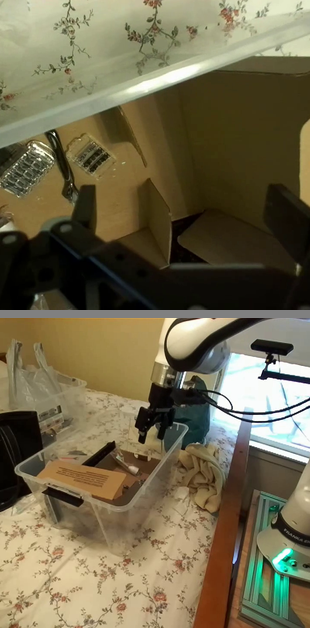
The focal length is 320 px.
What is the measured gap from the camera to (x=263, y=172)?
403mm

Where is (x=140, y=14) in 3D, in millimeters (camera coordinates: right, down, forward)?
(-20, -191, 431)

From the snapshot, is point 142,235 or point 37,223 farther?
point 142,235

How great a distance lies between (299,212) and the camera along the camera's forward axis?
0.448 feet

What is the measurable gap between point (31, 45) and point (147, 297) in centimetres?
39.2

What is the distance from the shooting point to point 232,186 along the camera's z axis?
476mm

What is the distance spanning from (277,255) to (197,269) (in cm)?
37.9

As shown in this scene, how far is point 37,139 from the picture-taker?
44.0 cm

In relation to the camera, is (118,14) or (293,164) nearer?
(293,164)

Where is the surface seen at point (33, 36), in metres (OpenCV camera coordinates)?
(-0.154, -0.150, 0.387)

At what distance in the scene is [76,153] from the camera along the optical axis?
0.469 meters

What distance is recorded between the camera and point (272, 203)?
16.0 cm

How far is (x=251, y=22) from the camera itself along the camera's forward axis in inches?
19.20

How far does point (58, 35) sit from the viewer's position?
402 mm

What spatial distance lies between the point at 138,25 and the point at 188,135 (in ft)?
0.605

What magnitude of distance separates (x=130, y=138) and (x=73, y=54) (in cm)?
14.3

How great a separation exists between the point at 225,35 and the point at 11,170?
1.215 ft

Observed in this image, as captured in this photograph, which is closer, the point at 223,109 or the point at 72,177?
the point at 223,109

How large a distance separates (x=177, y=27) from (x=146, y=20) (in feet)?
0.154

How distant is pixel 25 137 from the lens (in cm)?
19.8

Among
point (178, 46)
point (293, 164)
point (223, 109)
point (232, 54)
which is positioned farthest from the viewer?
point (178, 46)

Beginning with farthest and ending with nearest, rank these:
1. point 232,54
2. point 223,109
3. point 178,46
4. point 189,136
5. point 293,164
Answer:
point 189,136
point 178,46
point 223,109
point 293,164
point 232,54

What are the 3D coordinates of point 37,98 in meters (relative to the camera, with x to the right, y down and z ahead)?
(-0.159, -0.077, 0.416)
